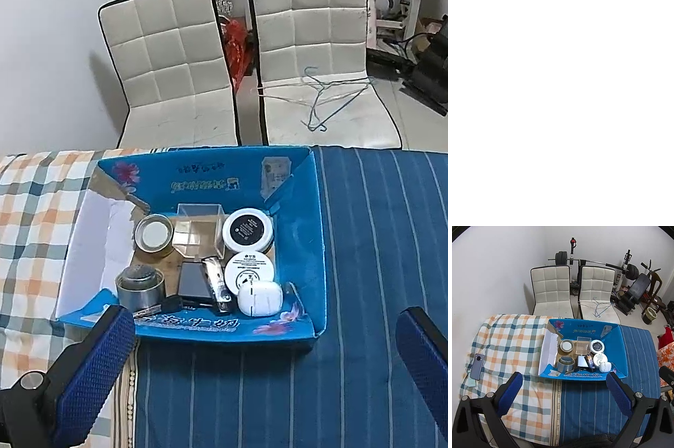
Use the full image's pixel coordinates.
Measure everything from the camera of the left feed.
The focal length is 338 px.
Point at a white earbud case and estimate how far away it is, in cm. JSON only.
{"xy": [260, 299], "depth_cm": 39.8}
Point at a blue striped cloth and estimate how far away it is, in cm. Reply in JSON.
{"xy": [404, 254], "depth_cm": 47.4}
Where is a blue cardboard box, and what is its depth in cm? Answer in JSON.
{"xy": [305, 226], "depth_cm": 41.8}
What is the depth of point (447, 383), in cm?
7.6
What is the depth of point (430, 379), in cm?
8.8
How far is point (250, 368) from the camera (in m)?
0.41
